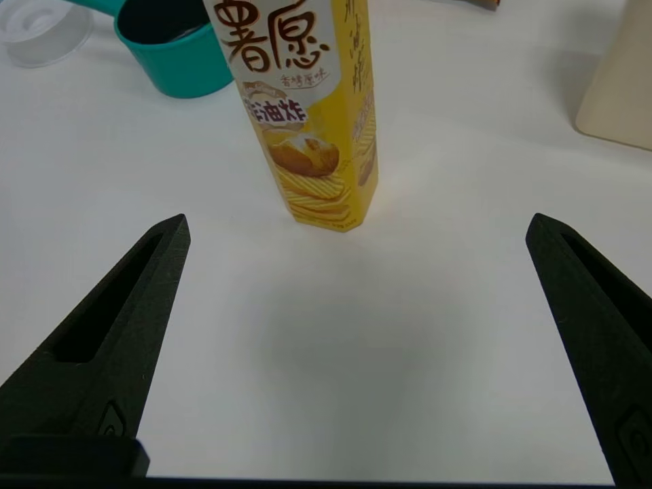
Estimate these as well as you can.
Query: camera-to-spot at (102,41) minus camera-to-spot at (494,132) in centimetres?
Result: 14.6 cm
Query: Of the spot at (292,466) and the spot at (359,53), which is a longer way from the camera?
Result: the spot at (292,466)
Query: is the spot at (32,54) more distant from the lens than the spot at (196,66)
Result: yes
Query: Depth to the spot at (518,143), please. Report lengths in centimetres.
Result: 33.3 cm
